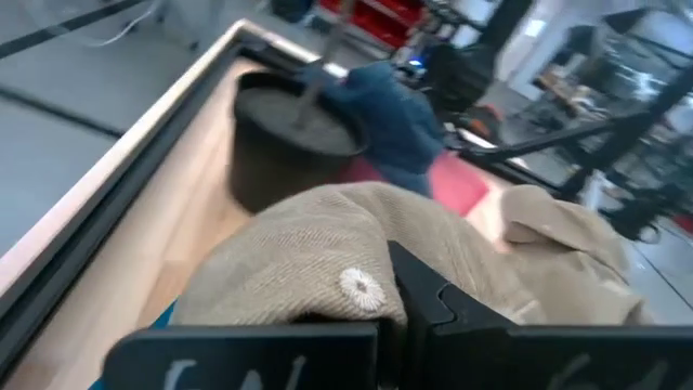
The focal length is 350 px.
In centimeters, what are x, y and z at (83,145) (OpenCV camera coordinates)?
(-104.1, -20.6, 135.9)

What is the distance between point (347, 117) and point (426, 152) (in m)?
0.10

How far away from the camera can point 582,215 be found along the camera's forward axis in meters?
0.49

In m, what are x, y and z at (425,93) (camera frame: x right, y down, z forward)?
(0.141, -0.195, 0.652)

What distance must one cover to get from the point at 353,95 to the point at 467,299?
30.9 centimetres

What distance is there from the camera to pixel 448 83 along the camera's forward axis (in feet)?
2.00

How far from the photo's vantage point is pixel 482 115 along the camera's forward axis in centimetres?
254.5

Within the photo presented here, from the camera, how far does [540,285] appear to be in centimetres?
43.4

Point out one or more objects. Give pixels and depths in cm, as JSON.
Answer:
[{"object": "blue hat", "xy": [386, 103], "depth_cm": 34.7}]

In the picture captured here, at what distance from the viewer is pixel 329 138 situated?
1.017ft

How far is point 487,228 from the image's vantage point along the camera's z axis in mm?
531

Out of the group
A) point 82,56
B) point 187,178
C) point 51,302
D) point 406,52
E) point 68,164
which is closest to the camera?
point 51,302

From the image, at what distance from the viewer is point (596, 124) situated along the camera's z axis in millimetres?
667

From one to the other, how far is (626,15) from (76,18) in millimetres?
5460

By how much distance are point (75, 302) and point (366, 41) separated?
4458 mm

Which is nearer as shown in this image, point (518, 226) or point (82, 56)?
point (518, 226)

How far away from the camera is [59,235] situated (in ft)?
0.68
